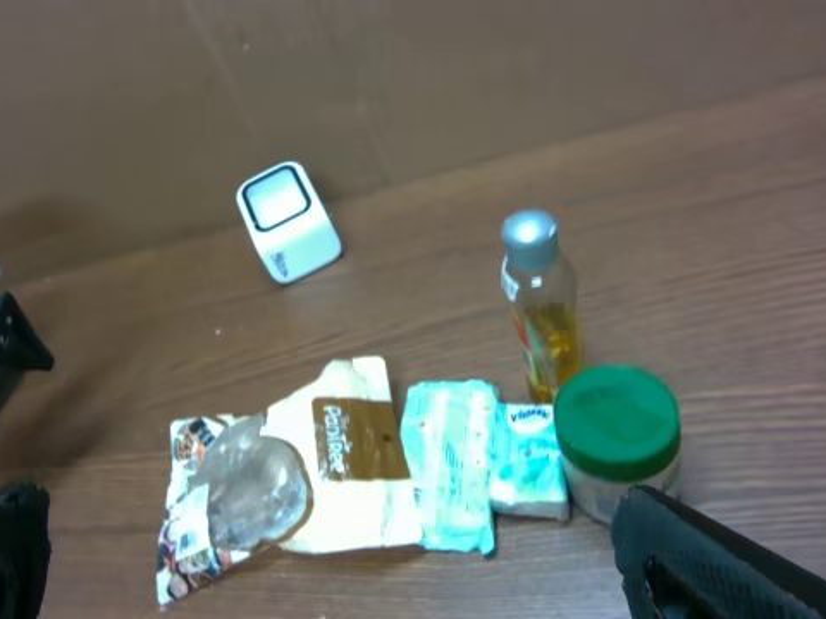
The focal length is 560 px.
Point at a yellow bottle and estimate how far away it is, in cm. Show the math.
Pixel: (537, 272)
Opposite edges: (513, 312), (576, 296)
Span in pixels = √((576 - 513)² + (312 - 296)²) = 65 px
Actual span ≈ 3.9 cm
Depth = focal length · actual span / span in pixels = 560 · 3.9 / 65 = 33.6 cm
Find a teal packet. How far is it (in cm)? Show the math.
Pixel: (449, 413)
Opposite edges: (446, 550), (450, 383)
Span in pixels = √((450 - 446)² + (550 - 383)²) = 167 px
Actual span ≈ 11.8 cm
Depth = focal length · actual span / span in pixels = 560 · 11.8 / 167 = 39.6 cm
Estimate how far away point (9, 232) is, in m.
0.907
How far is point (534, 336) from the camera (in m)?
0.362
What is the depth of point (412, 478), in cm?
40.1
